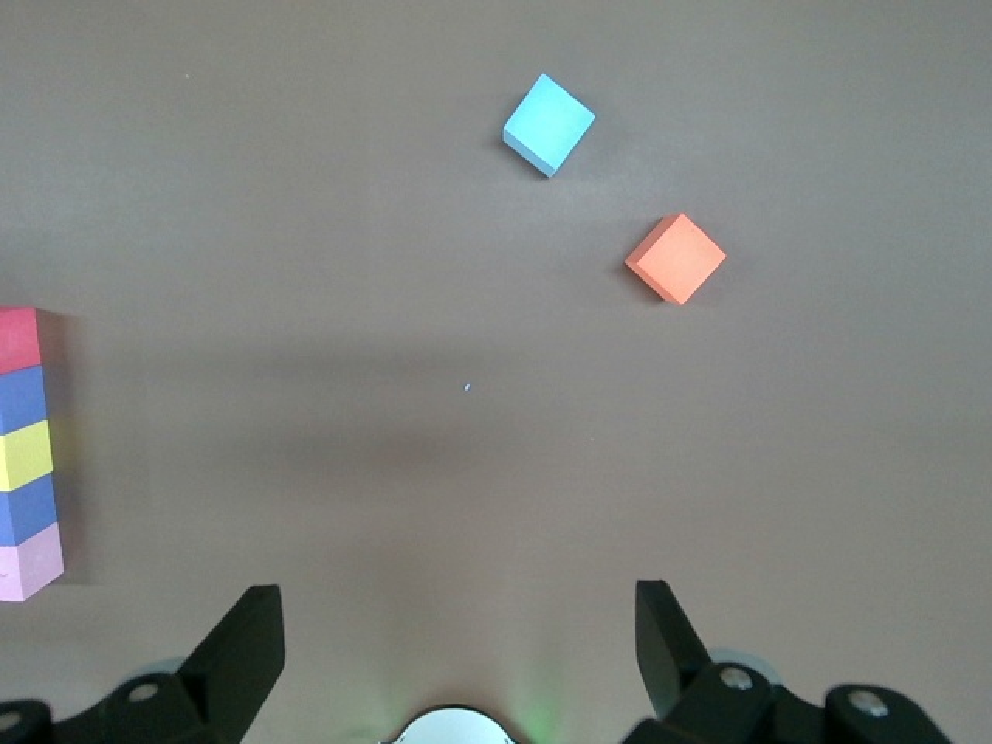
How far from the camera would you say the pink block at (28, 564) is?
Around 0.620 m.
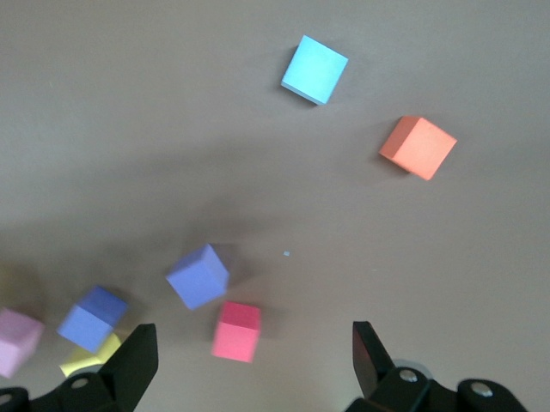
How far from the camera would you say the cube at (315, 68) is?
Around 0.400 m.
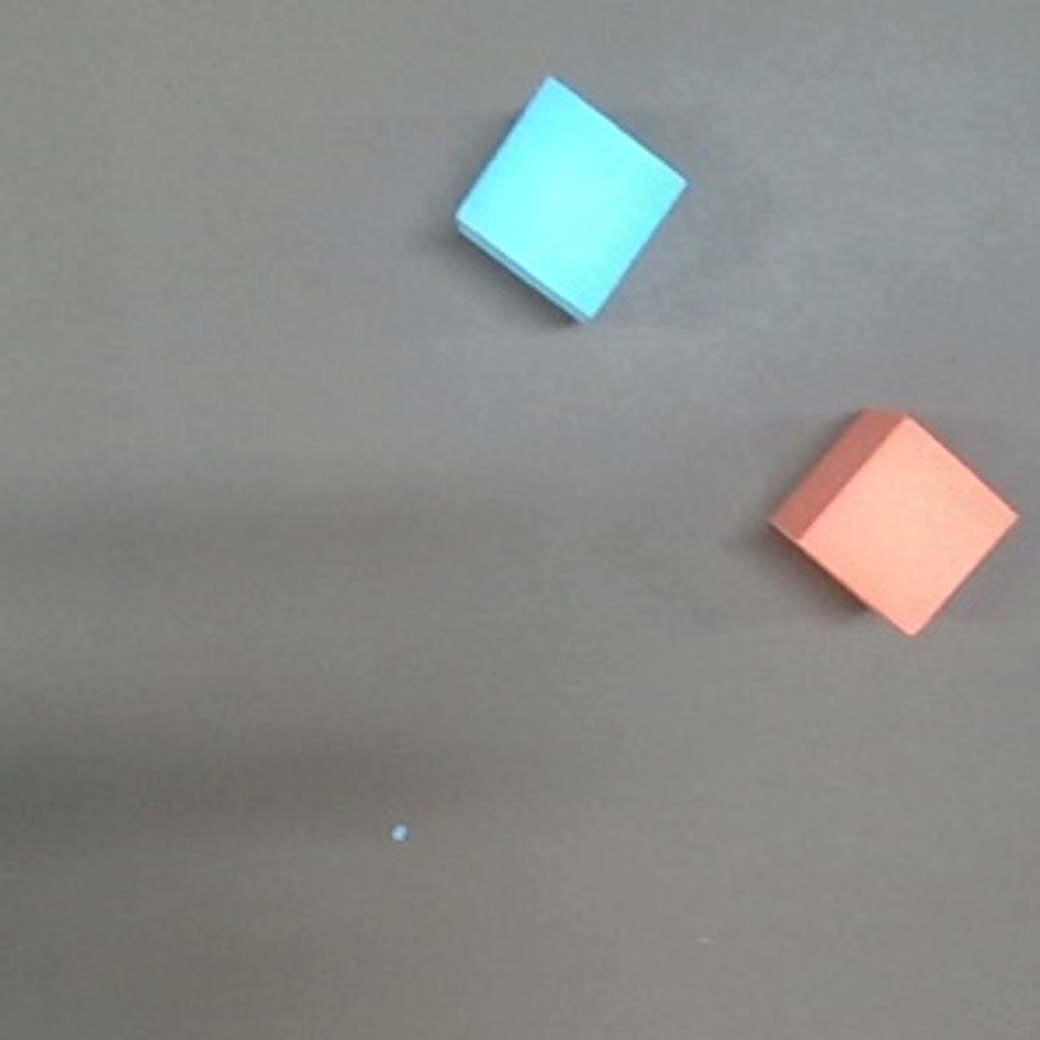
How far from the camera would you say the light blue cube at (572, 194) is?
Around 0.481 m.
